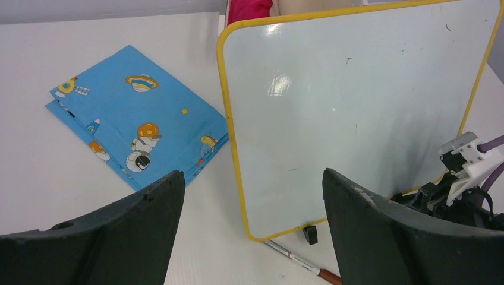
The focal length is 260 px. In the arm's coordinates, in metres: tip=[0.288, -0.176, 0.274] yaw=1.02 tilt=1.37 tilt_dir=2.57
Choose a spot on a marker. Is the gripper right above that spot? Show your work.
Marker: pixel (321, 272)
Where the gripper would land: (236, 238)
Error right in the picture ≈ 0.122 m
Error up in the picture ≈ -0.047 m
Picture right, in the arm's axes = (cos(yaw), sin(yaw)) = (cos(1.02), sin(1.02)) = (0.523, 0.852)
Picture up, in the arm's axes = (-sin(yaw), cos(yaw)) = (-0.852, 0.523)
Move = error right * picture right + error up * picture up = 0.122 * (0.523, 0.852) + (-0.047) * (-0.852, 0.523) = (0.104, 0.079) m
New position = tip + move = (0.288, -0.176) + (0.104, 0.079) = (0.392, -0.097) m
Distance to move = sqrt(0.104^2 + 0.079^2) = 0.131 m
Lined up (within 0.02 m)? 0.131 >= 0.02, so no
